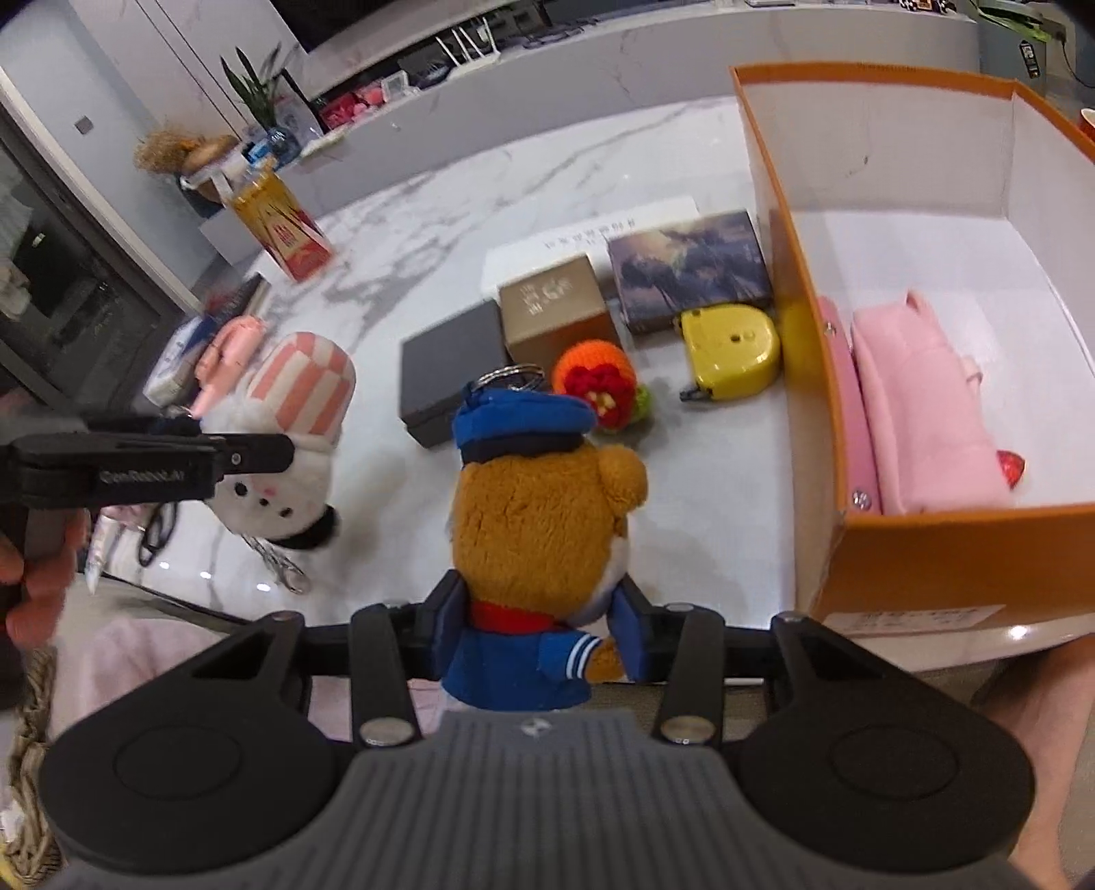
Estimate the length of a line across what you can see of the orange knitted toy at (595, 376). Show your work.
Physical size ≈ 4.5 cm
Edges: (564, 351), (636, 409)
Size in the image = √((636 − 564)² + (409 − 351)²) = 92 px
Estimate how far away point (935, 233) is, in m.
0.237
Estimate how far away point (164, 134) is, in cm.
153.9
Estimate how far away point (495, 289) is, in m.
0.313
